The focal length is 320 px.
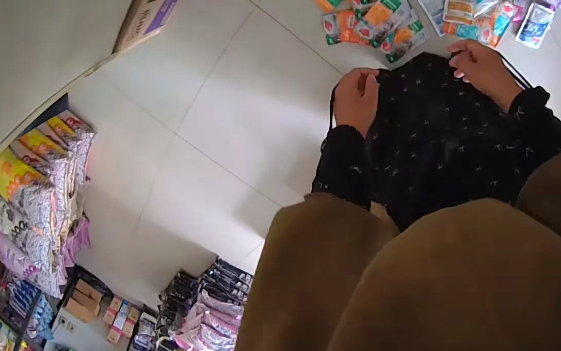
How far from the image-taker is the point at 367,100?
1.450 ft

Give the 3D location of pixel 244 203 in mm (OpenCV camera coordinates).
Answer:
(-145, 107, 1260)

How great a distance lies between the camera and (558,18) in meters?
0.57

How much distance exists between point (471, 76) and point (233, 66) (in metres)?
0.74

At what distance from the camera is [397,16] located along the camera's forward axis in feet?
2.44

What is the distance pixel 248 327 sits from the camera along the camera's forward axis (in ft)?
0.86

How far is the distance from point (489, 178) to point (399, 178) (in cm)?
19.2

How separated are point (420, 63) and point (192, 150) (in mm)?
863

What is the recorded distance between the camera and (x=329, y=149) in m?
0.45

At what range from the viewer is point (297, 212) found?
383 millimetres

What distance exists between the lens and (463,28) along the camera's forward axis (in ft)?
2.29

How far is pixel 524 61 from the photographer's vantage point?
2.343 feet

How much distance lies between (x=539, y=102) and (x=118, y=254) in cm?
237.7

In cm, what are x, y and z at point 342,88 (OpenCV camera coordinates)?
(8.8, -12.9, 45.4)

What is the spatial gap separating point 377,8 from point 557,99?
27.14 inches

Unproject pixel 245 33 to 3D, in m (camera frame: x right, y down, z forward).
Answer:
(-0.123, -0.416, 0.888)

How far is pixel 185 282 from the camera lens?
5.615ft
